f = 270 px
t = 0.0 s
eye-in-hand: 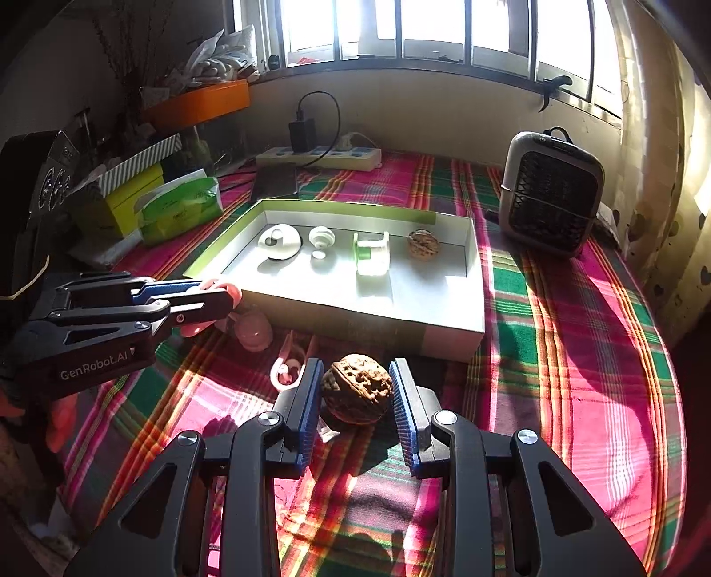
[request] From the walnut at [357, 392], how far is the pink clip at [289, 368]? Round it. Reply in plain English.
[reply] Around 8 cm, point to point.
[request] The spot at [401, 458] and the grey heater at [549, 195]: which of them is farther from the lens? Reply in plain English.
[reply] It's the grey heater at [549, 195].
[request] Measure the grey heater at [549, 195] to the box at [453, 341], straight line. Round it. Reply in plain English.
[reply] It's about 20 cm.
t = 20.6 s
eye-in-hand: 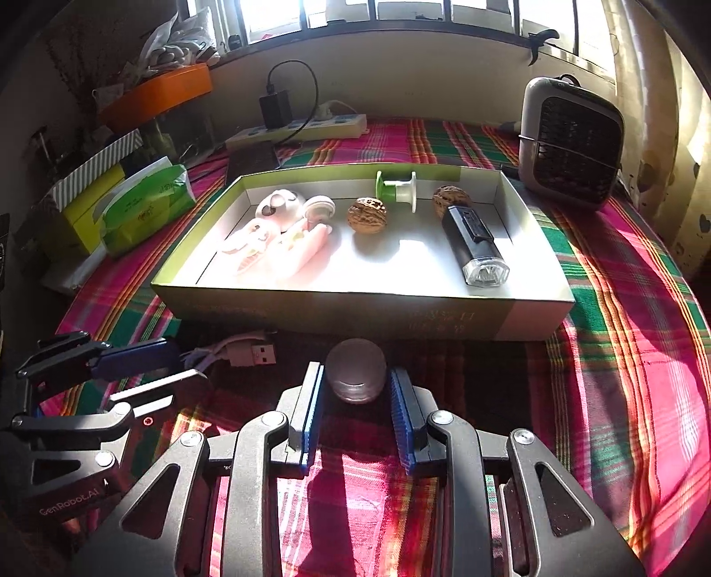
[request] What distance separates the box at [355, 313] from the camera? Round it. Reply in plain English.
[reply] Close to 13 cm.
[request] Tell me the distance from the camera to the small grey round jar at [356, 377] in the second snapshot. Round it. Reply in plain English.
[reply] Somewhere near 11 cm.
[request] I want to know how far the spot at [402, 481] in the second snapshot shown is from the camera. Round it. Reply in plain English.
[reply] Its depth is about 10 cm.
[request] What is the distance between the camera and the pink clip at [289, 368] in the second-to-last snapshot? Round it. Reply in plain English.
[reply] Estimated at 17 cm.
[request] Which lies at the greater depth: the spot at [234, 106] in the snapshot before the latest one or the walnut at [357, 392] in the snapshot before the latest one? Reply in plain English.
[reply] I think the spot at [234, 106] in the snapshot before the latest one.
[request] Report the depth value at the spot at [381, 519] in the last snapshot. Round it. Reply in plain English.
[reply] Roughly 9 cm from the viewpoint.
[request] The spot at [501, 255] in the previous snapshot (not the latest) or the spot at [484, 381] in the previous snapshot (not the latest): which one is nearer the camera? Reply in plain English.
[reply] Pretty sure it's the spot at [484, 381] in the previous snapshot (not the latest).
